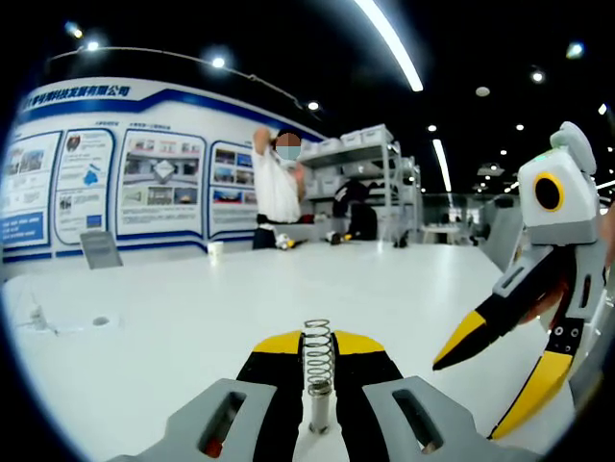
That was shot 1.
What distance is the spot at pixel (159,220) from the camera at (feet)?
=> 5.1 feet
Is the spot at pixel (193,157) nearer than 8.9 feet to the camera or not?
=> Yes
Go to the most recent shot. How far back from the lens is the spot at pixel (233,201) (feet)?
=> 7.3 feet
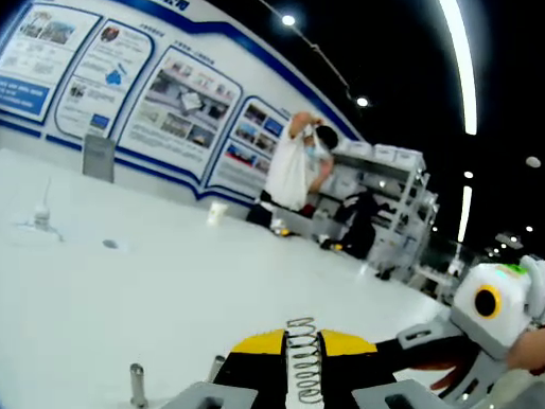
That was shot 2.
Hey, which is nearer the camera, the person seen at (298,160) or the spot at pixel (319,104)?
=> The person seen at (298,160)
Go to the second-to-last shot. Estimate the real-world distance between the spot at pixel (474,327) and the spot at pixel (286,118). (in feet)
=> 10.8 feet
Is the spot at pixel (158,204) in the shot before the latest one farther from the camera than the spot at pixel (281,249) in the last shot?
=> Yes
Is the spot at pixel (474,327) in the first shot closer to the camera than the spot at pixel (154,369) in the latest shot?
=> Yes
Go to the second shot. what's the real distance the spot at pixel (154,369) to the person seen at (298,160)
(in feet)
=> 5.1 feet
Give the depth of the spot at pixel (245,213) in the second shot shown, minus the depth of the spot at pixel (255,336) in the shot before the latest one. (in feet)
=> 8.1 feet
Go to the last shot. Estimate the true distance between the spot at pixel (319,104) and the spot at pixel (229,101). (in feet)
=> 4.4 feet
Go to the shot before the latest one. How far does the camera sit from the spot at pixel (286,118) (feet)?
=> 9.0 feet
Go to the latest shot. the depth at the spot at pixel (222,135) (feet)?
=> 7.3 feet
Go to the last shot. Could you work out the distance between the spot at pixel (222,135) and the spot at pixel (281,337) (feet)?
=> 7.7 feet
